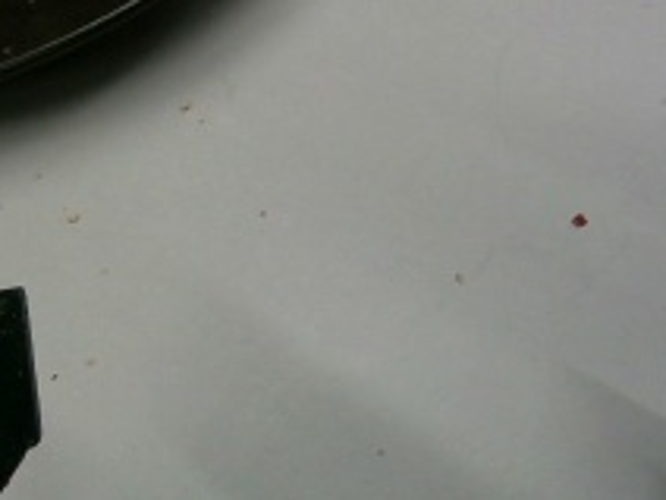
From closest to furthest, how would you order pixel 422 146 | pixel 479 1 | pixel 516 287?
pixel 516 287, pixel 422 146, pixel 479 1

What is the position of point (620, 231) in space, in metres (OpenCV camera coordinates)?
(0.055, -0.004, 0.133)

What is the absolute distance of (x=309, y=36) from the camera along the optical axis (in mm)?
179

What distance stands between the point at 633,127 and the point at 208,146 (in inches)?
3.69

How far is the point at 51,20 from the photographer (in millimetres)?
169

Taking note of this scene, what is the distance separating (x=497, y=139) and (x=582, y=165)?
0.060 ft

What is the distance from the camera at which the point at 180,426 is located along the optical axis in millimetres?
122

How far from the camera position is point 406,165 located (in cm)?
15.0

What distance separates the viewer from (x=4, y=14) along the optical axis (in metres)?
0.183

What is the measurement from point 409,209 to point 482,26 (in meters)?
0.058

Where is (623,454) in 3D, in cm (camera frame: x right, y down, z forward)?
(4.6, 3.2, 11.0)

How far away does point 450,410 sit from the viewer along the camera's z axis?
11.7cm

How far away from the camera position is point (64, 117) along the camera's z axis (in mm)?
175

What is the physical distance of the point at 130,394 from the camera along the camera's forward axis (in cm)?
12.7

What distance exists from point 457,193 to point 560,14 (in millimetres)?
61

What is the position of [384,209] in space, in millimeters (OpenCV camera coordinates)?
(11, -8, 144)

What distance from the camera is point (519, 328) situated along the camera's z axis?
0.124 m

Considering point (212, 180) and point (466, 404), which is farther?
point (212, 180)

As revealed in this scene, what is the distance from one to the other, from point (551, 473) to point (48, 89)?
0.508 ft

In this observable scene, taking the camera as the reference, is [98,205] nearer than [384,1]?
Yes

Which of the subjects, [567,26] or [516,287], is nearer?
[516,287]

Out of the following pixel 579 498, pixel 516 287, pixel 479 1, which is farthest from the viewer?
pixel 479 1
